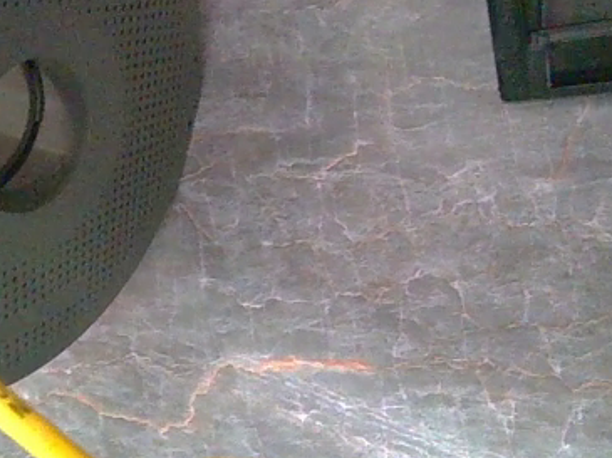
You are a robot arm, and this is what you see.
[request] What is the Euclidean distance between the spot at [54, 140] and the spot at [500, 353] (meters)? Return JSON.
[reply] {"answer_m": 0.193}
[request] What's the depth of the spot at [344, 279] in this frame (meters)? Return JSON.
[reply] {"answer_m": 0.290}
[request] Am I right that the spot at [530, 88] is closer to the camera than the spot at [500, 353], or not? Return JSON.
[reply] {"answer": true}
